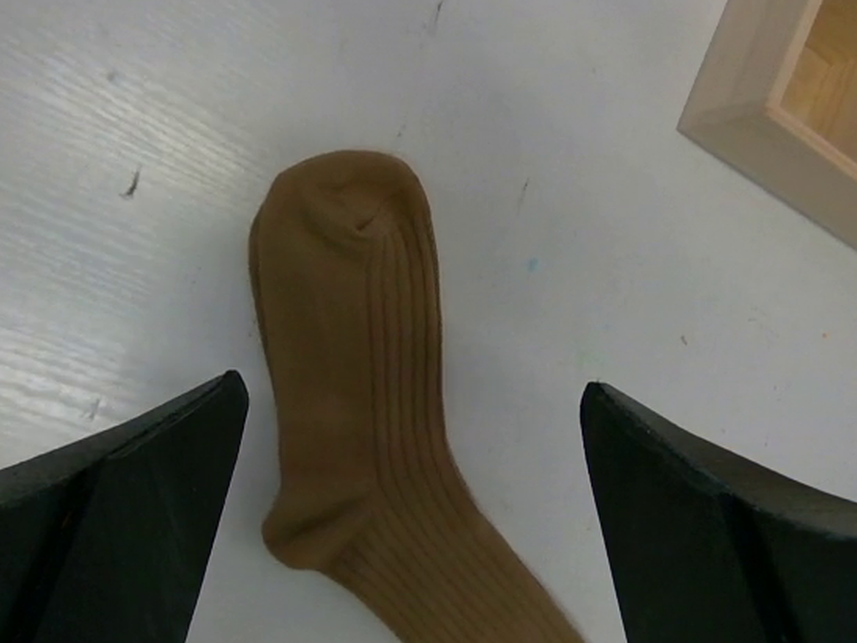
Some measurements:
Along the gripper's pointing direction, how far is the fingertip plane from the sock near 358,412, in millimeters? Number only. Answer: 57
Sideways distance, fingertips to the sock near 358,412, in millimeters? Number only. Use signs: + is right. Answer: -28
